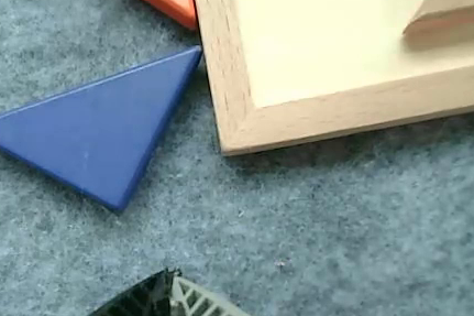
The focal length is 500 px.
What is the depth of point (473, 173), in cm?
12.8
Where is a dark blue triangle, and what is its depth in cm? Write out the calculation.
Pixel: (91, 135)
Edge pixels: (83, 87), (125, 207)
Apparent span = √((125 − 83)² + (207 − 87)²) = 127 px
Real span ≈ 3.3 cm
Depth = focal length × real span ÷ apparent span = 500 × 3.3 ÷ 127 = 13.0 cm
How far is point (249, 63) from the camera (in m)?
0.133
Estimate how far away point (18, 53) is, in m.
0.142
